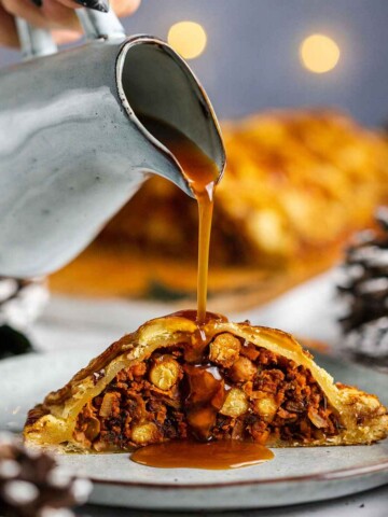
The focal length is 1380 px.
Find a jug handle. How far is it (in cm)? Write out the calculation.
Position in the image: (87, 23)
Edges: (19, 41), (120, 22)
Size in the image = sqrt((120 - 19)^2 + (41 - 22)^2) = 103 px
True size: about 3.5 cm
Distance from the camera = focal length * true size / size in the image = 1380 * 3.5 / 103 = 46.9 cm
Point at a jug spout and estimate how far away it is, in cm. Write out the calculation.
Position in the image: (167, 102)
Edges: (132, 38), (217, 181)
Size in the image = sqrt((217 - 132)^2 + (181 - 38)^2) = 166 px
True size: about 5.7 cm
Distance from the camera = focal length * true size / size in the image = 1380 * 5.7 / 166 = 47.4 cm
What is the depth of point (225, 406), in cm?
46.7
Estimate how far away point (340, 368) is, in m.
0.53
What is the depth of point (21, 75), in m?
0.49
